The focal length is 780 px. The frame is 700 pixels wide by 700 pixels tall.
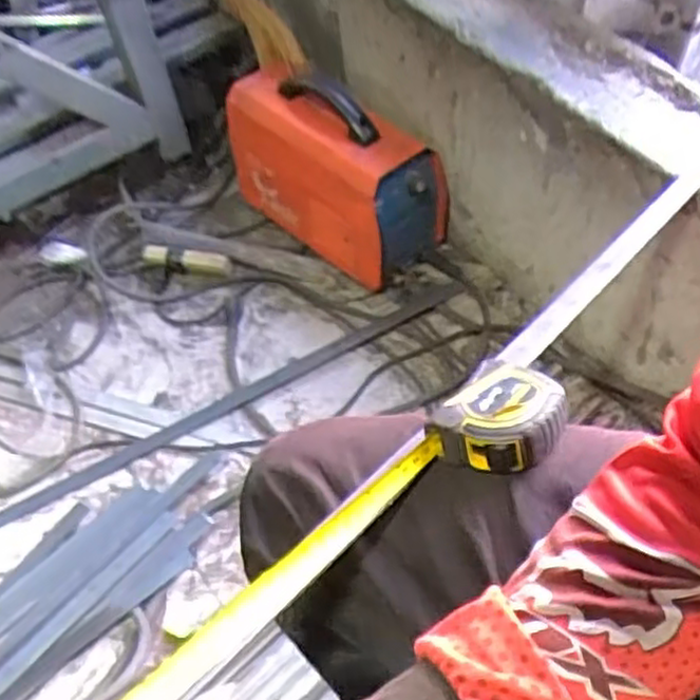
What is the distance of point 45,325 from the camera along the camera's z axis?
4.010 feet

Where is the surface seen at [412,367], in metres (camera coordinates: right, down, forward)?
(0.090, 0.026, 1.115)

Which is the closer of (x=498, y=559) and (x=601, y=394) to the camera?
(x=498, y=559)

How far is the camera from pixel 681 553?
0.309m

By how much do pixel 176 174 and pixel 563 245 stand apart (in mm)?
675

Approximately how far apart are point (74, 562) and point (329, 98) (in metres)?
0.712

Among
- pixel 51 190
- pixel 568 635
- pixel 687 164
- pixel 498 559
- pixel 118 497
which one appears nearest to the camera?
pixel 568 635

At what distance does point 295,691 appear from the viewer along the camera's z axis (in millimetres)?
838

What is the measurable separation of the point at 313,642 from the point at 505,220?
2.298 ft

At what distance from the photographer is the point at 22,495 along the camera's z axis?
105.4 centimetres

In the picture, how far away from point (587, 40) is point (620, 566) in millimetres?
834

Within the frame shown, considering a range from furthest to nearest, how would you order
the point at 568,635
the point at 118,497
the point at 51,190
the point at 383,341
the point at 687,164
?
the point at 51,190 → the point at 383,341 → the point at 118,497 → the point at 687,164 → the point at 568,635

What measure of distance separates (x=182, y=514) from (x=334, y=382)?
0.896 ft

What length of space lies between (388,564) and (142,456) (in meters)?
0.682

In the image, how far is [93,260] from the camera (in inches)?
49.73

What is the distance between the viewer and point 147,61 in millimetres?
1185

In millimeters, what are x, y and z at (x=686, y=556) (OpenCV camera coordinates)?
(139, 85, 308)

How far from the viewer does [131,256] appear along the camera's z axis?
1310 mm

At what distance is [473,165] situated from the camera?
107.2 cm

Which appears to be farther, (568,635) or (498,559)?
(498,559)

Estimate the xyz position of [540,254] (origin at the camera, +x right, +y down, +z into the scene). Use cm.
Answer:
(25.8, -12.9, 105.7)

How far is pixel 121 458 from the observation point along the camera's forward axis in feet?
3.527

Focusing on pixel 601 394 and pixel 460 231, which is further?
pixel 460 231
